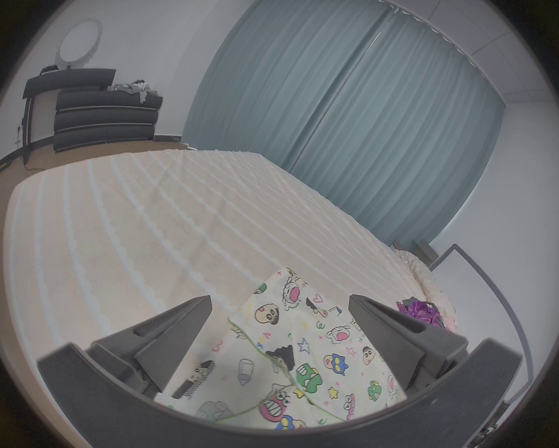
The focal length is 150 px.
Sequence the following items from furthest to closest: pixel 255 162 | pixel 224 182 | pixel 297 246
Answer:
1. pixel 255 162
2. pixel 224 182
3. pixel 297 246

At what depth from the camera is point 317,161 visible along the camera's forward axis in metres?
1.321

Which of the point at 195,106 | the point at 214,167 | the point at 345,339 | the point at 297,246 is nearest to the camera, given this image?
the point at 345,339

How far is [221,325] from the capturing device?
0.185 m

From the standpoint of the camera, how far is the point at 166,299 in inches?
6.67

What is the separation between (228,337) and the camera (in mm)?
177

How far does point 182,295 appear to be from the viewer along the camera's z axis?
18.7cm

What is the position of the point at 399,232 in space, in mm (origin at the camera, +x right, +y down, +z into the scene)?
(1310, 92, 1376)

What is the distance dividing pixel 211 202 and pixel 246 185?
0.744 ft

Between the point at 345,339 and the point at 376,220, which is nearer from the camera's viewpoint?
the point at 345,339

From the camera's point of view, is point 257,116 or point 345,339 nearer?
point 345,339

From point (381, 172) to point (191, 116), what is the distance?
2.273 meters

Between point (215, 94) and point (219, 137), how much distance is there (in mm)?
547

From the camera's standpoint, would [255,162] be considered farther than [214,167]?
Yes

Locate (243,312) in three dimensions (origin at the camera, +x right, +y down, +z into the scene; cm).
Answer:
(-5.6, 14.1, 21.6)

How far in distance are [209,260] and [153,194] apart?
22.9 centimetres

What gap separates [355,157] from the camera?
1.200 metres

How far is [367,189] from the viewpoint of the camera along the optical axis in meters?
1.259

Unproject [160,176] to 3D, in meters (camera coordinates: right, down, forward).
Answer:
(-0.343, -0.137, 0.359)

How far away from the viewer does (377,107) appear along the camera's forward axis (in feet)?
3.161

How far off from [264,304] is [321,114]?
58.94 inches

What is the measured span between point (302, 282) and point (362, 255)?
45.9 centimetres

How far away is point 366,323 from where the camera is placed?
0.068m
